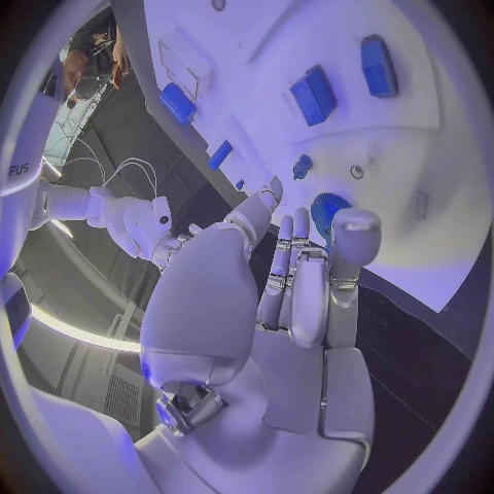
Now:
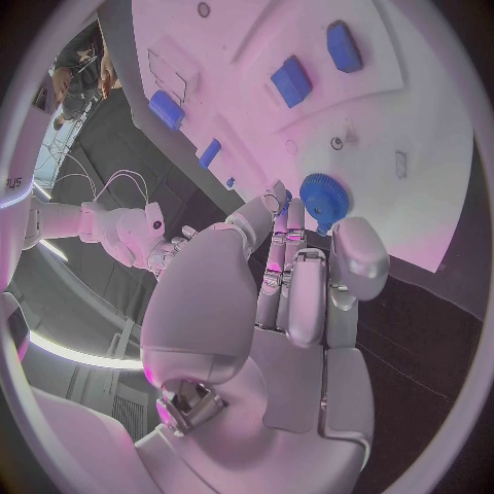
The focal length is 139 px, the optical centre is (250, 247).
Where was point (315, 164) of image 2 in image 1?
[330, 184]
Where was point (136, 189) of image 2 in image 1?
[145, 179]
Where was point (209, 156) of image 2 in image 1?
[220, 157]
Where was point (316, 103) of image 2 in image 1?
[339, 123]
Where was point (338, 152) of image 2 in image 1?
[357, 180]
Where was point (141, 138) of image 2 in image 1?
[154, 125]
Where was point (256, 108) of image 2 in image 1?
[272, 116]
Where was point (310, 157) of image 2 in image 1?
[325, 177]
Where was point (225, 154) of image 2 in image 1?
[237, 157]
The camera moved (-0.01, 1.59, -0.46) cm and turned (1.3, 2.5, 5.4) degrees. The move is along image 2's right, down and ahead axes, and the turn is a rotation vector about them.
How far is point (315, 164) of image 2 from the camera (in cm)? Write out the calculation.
Match in image 1: (330, 184)
Lens distortion: too large to triangulate
Depth: about 12.4 cm
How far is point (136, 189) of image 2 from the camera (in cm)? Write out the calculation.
Match in image 1: (145, 179)
Lens distortion: too large to triangulate
Depth: about 83.2 cm
